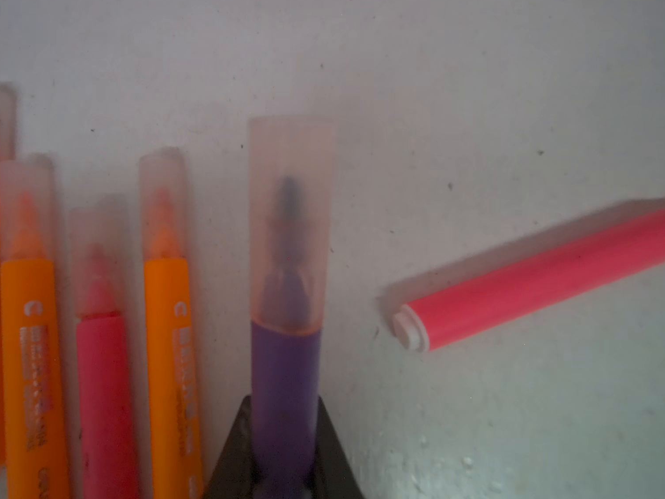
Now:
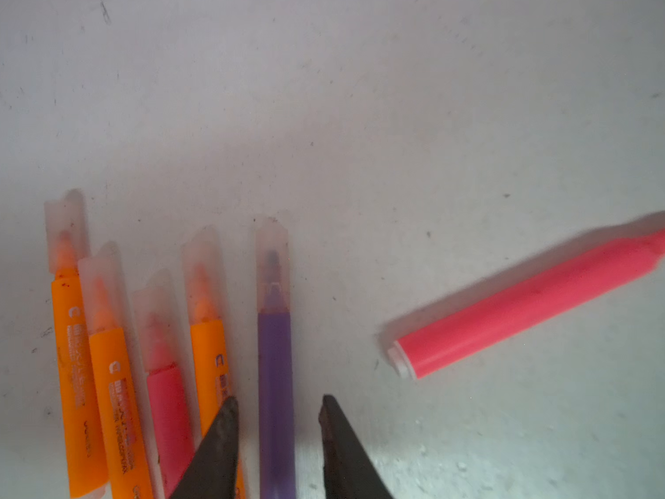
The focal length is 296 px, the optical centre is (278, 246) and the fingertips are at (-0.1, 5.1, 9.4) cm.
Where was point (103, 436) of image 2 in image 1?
[4, 399]
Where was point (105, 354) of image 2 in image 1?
[21, 290]
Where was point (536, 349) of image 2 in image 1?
[560, 328]
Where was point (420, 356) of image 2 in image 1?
[436, 323]
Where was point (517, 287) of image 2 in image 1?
[552, 252]
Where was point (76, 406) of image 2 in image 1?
out of view
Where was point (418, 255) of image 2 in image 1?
[436, 209]
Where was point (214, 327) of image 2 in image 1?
[176, 267]
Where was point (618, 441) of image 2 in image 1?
[644, 442]
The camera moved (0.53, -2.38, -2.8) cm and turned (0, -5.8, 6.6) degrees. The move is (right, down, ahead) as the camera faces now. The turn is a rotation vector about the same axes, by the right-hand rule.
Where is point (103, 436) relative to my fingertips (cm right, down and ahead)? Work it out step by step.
Match in image 1: (4, 399)
Lens distortion: small
Corrected for the turn = (4, 399) rotated by (0, 5.8, -6.6) degrees = (72, 413)
Parallax in x = 72 - 103 = -31 px
Pixels from centre = 72 - 278 = -206 px
Depth = (focal length × move right - pixels from centre × move ahead) / parallax = (296 × 0.53 - (-206) × (-2.8)) / (-31) = (156.88 - 576.8) / (-31) = -419.92 / (-31) = 13.5 cm
Right of the camera ≈ -8.0 cm
Down from the camera ≈ 8.1 cm
From the fingertips = (right, down, depth) - fingertips = (-8.0, 8.1, 13.5) - (-0.1, 5.1, 9.4) = (-7.9, 3.0, 4.1) cm
Is that point where the fingertips would close? no
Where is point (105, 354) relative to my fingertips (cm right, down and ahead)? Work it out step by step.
Match in image 1: (21, 290)
Lens distortion: small, but non-square pixels can throw off triangulation
Depth by eye ≈ 13.9 cm
Right of the camera ≈ -8.2 cm
Down from the camera ≈ 4.8 cm
From the fingertips = (right, down, depth) - fingertips = (-8.2, 4.8, 13.9) - (-0.1, 5.1, 9.4) = (-8.1, -0.3, 4.5) cm
Is that point where the fingertips would close? no
